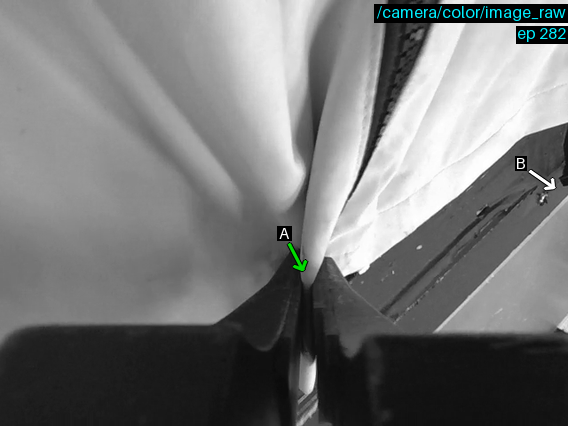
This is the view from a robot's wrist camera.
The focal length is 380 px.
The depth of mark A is 13.0 cm.
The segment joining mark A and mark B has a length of 26.2 cm.
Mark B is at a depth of 28.4 cm.
